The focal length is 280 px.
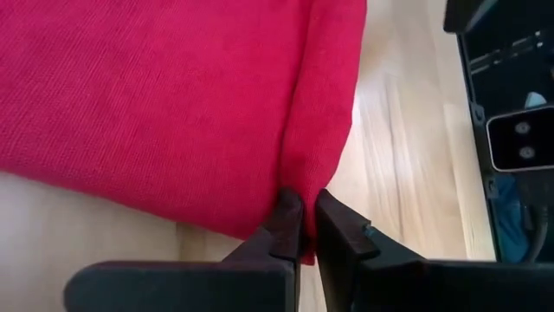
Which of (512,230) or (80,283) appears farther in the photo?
(512,230)

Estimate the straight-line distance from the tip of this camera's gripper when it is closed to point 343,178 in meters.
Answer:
0.035

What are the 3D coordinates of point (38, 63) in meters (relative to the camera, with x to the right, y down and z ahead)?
(-0.062, -0.024, 0.071)

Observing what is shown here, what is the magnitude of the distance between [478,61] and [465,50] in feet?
0.048

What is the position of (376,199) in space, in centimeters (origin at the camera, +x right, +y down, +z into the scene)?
(5.1, 2.1, 14.7)

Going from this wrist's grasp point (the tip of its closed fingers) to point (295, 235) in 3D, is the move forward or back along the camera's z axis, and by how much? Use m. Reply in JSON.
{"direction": "back", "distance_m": 0.040}

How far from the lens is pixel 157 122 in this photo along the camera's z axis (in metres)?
0.085

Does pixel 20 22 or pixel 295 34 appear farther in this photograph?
pixel 295 34

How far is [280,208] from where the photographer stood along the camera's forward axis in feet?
0.287

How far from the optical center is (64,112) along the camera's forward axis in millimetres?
72

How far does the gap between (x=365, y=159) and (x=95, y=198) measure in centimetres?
12.0

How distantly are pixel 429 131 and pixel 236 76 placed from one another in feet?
0.485

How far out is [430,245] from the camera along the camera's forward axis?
0.166 m

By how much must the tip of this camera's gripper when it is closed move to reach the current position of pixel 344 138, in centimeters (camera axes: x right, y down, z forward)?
(1.6, -2.7, 0.2)

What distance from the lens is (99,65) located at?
79 mm

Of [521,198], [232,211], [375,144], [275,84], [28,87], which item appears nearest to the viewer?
[28,87]

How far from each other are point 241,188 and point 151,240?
0.031 m

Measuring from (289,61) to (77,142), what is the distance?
8.2 cm

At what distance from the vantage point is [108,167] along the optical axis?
0.245 ft

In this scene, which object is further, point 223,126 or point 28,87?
point 223,126

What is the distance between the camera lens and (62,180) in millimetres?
70

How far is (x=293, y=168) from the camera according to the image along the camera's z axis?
103mm

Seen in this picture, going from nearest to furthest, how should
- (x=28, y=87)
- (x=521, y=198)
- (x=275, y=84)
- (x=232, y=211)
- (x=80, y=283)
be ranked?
(x=80, y=283) → (x=28, y=87) → (x=232, y=211) → (x=275, y=84) → (x=521, y=198)

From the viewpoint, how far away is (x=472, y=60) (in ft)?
0.824

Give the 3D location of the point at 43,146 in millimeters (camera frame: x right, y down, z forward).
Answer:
(-58, -3, 68)

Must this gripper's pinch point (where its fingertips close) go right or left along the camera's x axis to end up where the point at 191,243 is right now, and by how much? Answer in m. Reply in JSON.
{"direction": "left", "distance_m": 0.038}

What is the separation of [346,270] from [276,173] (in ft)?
0.154
